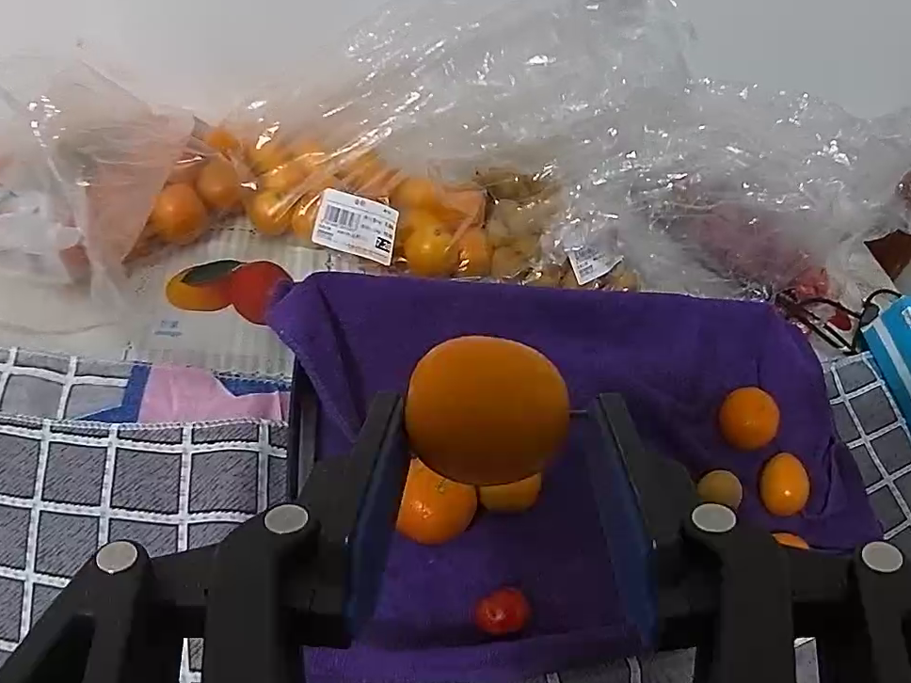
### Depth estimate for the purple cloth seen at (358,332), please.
31.3 cm

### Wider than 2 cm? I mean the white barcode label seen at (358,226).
yes

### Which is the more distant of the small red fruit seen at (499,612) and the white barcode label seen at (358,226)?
the white barcode label

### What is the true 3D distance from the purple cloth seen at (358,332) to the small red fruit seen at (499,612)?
16.6 cm

